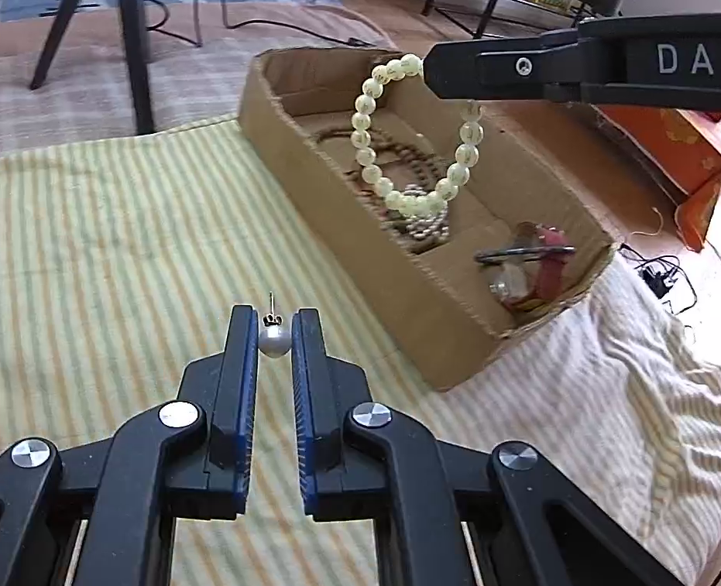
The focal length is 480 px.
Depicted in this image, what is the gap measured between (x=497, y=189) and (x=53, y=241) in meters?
0.325

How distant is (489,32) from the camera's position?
6.184ft

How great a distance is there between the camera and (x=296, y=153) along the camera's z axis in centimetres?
27.7

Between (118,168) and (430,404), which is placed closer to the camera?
(430,404)

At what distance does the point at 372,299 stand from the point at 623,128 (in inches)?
61.97

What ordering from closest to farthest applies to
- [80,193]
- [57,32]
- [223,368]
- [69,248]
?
1. [223,368]
2. [69,248]
3. [80,193]
4. [57,32]

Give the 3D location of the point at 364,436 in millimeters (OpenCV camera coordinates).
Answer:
(1, 25, 82)

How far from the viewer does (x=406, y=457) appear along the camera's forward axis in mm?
76

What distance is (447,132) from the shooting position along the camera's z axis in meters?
0.393

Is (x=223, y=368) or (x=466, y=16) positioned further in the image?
(x=466, y=16)

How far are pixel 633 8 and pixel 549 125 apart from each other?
1.781m

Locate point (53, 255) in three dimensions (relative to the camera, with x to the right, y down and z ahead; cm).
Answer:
(-16.9, -1.5, 22.5)

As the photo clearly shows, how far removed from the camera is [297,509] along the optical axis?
20.0 centimetres

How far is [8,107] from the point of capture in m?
0.277

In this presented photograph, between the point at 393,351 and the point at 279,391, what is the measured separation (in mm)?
72

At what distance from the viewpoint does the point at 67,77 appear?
32.5 cm

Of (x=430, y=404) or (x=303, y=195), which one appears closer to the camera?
(x=430, y=404)

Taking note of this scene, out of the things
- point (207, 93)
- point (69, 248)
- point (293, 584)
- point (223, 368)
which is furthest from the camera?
point (207, 93)

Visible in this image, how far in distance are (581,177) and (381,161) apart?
3.697 feet

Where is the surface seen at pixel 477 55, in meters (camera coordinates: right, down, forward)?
(0.037, -0.067, 0.124)

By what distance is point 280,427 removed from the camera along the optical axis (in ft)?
0.724

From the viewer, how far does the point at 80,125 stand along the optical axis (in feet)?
0.970

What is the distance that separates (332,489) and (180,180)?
0.882 feet
